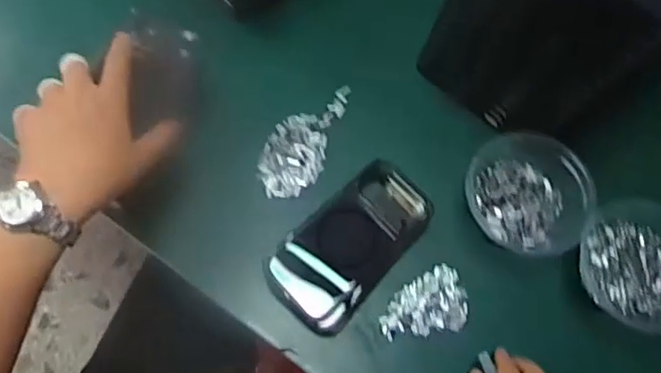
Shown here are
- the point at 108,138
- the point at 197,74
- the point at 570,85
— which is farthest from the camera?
the point at 197,74

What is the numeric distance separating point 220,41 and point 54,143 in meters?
0.248

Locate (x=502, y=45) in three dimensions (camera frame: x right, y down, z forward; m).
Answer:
(0.151, -0.124, 0.519)

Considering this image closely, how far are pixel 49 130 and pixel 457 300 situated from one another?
1.191 feet

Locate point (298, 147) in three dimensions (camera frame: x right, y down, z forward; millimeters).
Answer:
(-31, -38, 573)

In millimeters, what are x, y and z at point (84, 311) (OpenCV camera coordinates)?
(-520, 264, 1249)

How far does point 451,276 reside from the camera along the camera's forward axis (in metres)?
0.539

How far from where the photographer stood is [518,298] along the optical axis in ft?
1.770

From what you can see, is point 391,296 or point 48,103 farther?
point 391,296

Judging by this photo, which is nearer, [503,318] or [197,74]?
[503,318]

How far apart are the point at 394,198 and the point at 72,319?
97.0 centimetres

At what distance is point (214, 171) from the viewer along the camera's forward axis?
0.624 meters

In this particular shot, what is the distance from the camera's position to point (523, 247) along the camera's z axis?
0.540 metres

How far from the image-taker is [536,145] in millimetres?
528

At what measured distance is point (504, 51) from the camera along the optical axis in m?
0.522

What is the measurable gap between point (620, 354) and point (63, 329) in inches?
43.54

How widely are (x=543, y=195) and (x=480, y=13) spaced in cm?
17.8

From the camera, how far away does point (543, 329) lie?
53.4cm

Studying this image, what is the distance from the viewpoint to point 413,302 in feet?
1.745

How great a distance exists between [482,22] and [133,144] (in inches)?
12.26

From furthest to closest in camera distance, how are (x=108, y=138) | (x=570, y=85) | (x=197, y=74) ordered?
(x=197, y=74)
(x=570, y=85)
(x=108, y=138)

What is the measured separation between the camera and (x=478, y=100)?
581 mm
